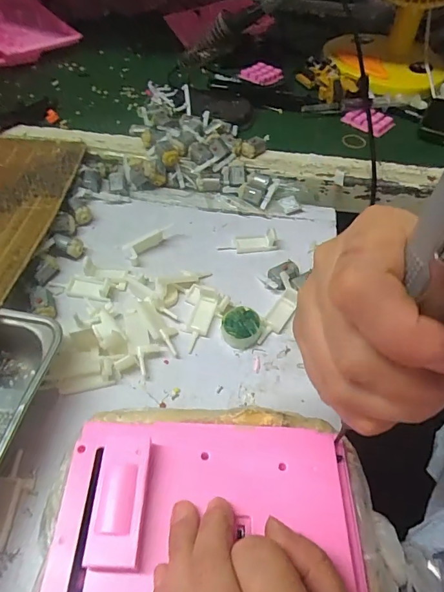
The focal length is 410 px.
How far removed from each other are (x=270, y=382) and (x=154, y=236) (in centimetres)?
17.6

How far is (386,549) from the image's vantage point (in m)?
0.238

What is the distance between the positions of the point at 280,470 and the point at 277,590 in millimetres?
79

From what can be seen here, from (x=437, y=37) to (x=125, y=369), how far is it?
774 millimetres

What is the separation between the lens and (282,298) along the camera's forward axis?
37.3 cm

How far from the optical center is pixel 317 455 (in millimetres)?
239

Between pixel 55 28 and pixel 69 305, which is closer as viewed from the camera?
pixel 69 305

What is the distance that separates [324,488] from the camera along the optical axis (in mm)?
228

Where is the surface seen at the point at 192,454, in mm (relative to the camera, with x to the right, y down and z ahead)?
(-17, 90, 234)

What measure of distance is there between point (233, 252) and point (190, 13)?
58.0 centimetres

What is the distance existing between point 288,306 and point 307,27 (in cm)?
63.1

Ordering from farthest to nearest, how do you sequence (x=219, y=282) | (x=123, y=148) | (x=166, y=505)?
(x=123, y=148), (x=219, y=282), (x=166, y=505)

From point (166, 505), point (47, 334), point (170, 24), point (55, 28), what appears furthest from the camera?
point (170, 24)

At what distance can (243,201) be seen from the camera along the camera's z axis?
45.3 centimetres

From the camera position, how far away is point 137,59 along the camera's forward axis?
658 mm

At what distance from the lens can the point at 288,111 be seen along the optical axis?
58.3cm

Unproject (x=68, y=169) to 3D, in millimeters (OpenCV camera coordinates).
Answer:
(-162, -134, 437)

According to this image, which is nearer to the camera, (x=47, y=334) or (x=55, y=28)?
(x=47, y=334)

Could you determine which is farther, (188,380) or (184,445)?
(188,380)

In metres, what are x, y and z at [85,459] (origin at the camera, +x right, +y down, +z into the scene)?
(-0.076, 0.091, 0.228)

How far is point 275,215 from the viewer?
17.65 inches

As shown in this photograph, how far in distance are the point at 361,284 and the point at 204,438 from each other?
0.151m

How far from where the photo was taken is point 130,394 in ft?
1.041
